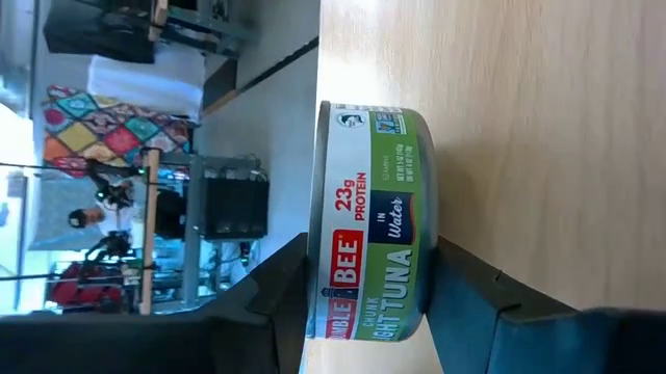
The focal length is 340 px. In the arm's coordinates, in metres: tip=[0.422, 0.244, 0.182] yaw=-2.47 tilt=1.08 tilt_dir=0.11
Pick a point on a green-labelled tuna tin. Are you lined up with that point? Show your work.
Green-labelled tuna tin: pixel (373, 213)
Spot straight below the gripper: (454, 246)
Offset right in the picture ≈ 0.022 m (measured parallel to the ground, though from here the point appears left of the landing spot)
Offset up in the picture ≈ 0.010 m
Picture right, in the arm's axes = (cos(yaw), sin(yaw)) = (cos(-2.47), sin(-2.47)) = (-0.783, -0.622)
Picture up, in the arm's axes = (-sin(yaw), cos(yaw)) = (0.622, -0.783)
Move = offset right · picture right + offset up · picture up = 0.022 · (-0.783, -0.622) + 0.010 · (0.622, -0.783) = (-0.011, -0.022) m
Goal = tip + move = (0.422, 0.244) + (-0.011, -0.022) = (0.411, 0.222) m
Distance to move = √((-0.011)² + (-0.022)²) = 0.025 m
Lined up (within 0.02 m)? 0.025 ≥ 0.02, so no
